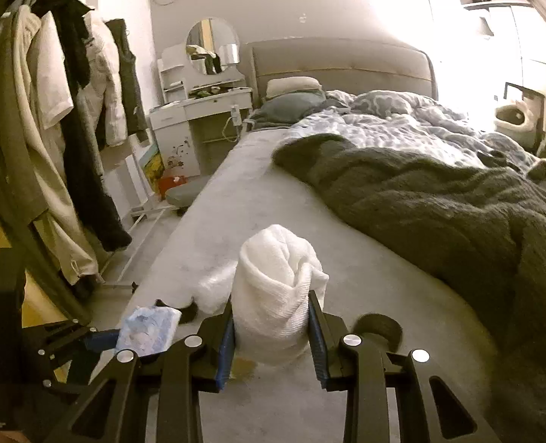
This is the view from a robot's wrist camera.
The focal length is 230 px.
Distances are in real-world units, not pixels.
1. Point (x=355, y=293) and point (x=329, y=275): distance?
1.6 in
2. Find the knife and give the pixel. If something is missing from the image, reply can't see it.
can't see it
3. Tell me how much more distant point (x=357, y=65) is than the patterned duvet at (x=398, y=125). If something is missing from the image, reply can't see it.
21.4 in
4. Depth to the dark fleecy blanket at (x=443, y=209), please. If something is missing from the image, reply can't see it.
8.2 in
5. Give a pixel on the wide bed, and its distance along the optical axis in inches. If something is missing from the image, reply can't see it.
(x=265, y=193), 18.3 in
6. Depth estimate for the white dressing table, please. If something is missing from the image, reply can't see it.
57.8 in
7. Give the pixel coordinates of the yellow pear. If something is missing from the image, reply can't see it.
can't see it
